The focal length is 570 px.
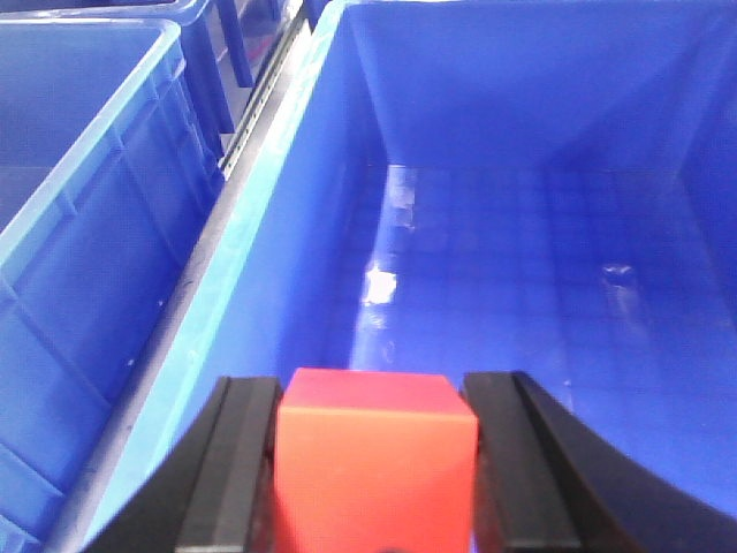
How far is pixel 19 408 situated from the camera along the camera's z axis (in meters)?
0.322

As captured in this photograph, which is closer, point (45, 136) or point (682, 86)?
point (682, 86)

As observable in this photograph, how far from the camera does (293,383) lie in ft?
0.351

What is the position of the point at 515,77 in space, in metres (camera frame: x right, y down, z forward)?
(0.133, -0.162, 0.518)

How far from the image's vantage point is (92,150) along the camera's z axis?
370 mm

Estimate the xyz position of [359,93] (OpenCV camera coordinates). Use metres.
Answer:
(-0.008, -0.152, 0.533)

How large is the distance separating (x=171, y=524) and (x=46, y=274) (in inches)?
12.27

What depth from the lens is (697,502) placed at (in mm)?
70

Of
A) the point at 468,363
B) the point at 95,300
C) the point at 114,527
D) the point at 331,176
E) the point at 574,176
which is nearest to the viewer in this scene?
the point at 114,527

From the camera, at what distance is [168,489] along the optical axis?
0.079 meters

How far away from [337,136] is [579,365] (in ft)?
0.849

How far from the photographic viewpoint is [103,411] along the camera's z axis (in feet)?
1.309

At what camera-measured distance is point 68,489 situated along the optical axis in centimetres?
36.7

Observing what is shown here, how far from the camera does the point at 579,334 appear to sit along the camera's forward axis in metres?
0.433

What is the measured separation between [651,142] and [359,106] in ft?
0.906

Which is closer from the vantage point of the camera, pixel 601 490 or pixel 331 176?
pixel 601 490

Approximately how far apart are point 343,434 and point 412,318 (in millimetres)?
366

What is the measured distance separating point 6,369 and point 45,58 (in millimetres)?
339

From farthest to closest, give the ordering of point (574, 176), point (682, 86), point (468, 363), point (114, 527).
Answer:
point (574, 176), point (682, 86), point (468, 363), point (114, 527)

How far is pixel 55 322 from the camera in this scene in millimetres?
347

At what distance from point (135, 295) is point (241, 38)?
370 millimetres

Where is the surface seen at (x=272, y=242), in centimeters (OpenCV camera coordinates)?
(-5.5, -0.8, 32.5)

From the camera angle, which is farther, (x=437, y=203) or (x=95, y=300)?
(x=437, y=203)
